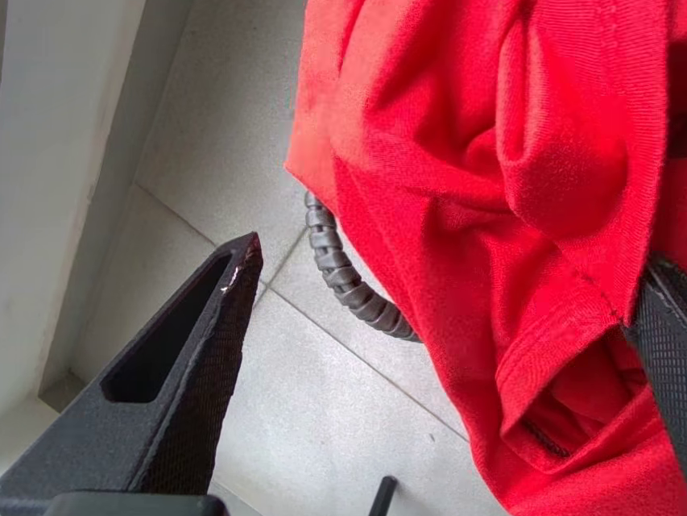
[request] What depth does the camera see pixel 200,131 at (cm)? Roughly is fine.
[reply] 68 cm
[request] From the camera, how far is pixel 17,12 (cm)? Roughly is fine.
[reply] 41 cm
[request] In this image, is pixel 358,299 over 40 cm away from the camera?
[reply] no
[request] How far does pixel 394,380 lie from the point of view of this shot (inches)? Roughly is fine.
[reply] 30 in
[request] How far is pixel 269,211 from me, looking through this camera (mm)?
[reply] 705 mm
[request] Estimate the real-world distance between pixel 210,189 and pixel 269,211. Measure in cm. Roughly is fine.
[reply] 9 cm
